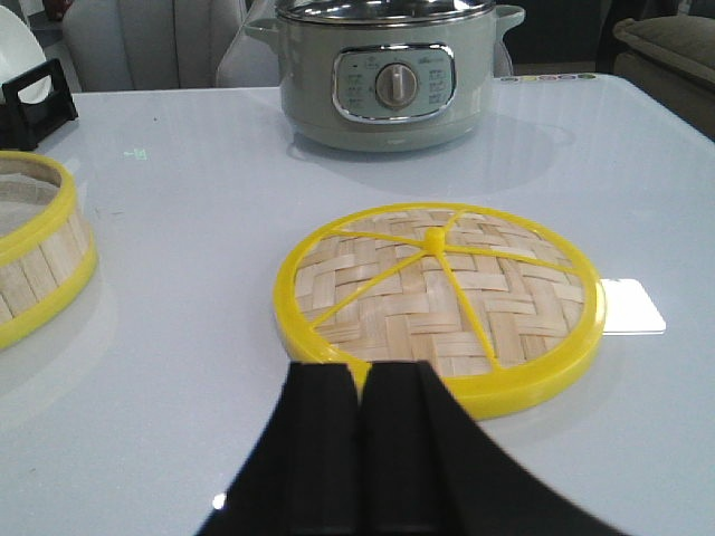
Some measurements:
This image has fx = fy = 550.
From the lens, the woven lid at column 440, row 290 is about 34.6cm away.
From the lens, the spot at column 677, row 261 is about 42.4cm away.
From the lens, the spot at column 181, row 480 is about 28.1cm away.
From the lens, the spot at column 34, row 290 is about 37.9cm away.
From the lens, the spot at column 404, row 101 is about 54.4cm away.
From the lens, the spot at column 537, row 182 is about 54.7cm away.
